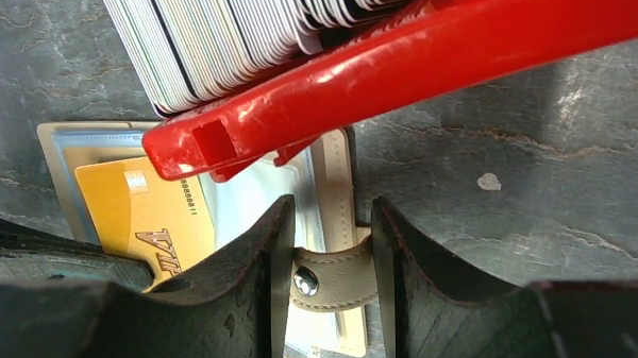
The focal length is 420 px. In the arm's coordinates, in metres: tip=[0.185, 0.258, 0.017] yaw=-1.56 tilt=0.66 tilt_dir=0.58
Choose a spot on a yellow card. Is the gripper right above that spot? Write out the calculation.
Yellow card: pixel (150, 219)
Going straight down, the gripper lands at: (339, 199)
Gap right in the picture ≈ -0.085 m
Gap up in the picture ≈ -0.020 m
Picture right, in the arm's axes = (cos(yaw), sin(yaw)) = (cos(-1.56), sin(-1.56)) = (0.011, -1.000)
Picture up, in the arm's axes = (-sin(yaw), cos(yaw)) = (1.000, 0.011)
Move = gap right × picture right + gap up × picture up = -0.085 × (0.011, -1.000) + (-0.020) × (1.000, 0.011) = (-0.021, 0.085) m
Goal = tip + move = (0.185, 0.258) + (-0.021, 0.085) = (0.164, 0.343) m
Distance to move = √((-0.021)² + 0.085²) = 0.088 m
Lined up (within 0.02 m)? 0.088 ≥ 0.02, so no
